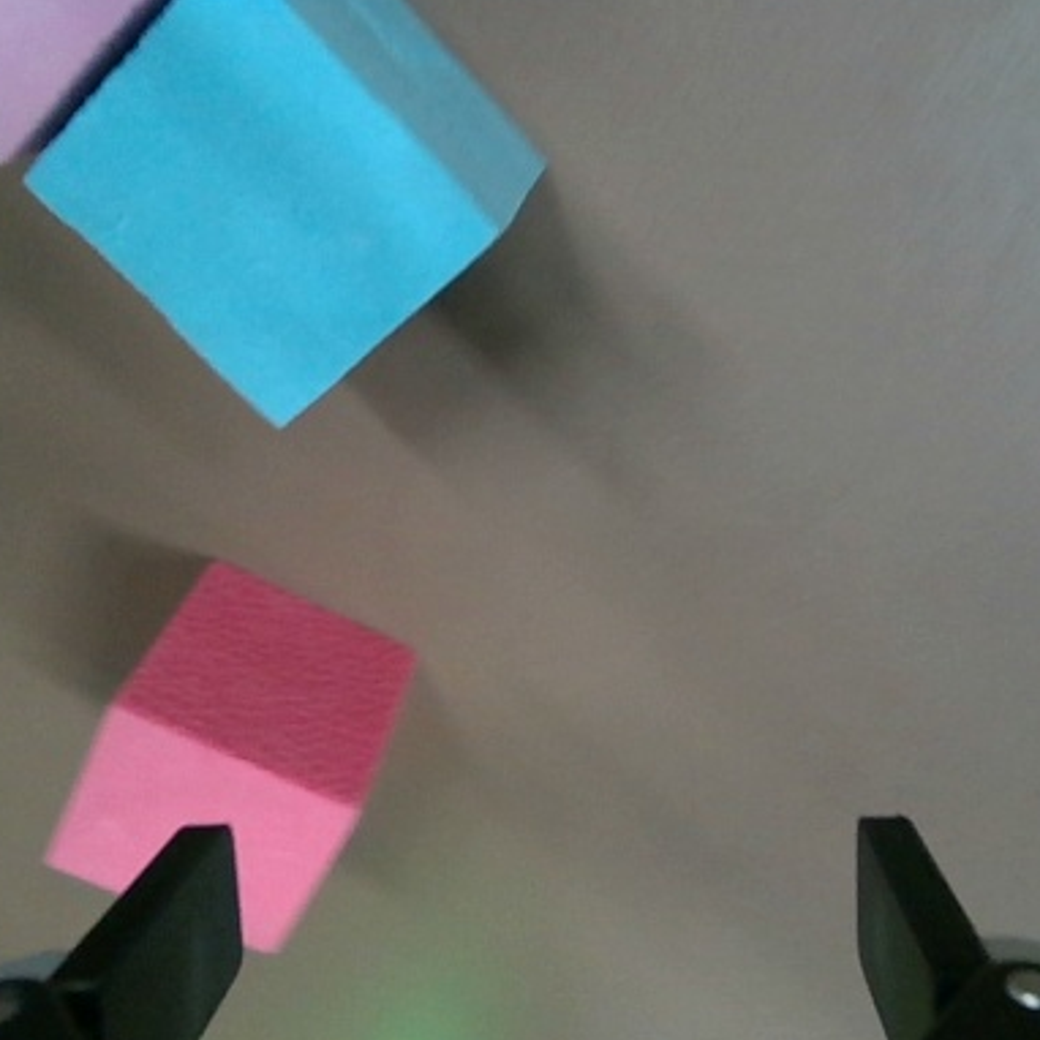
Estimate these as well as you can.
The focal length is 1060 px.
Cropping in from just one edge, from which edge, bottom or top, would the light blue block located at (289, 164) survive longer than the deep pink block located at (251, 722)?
bottom
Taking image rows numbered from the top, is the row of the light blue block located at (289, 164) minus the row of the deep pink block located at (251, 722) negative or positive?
negative
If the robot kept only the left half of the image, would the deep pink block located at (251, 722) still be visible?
yes
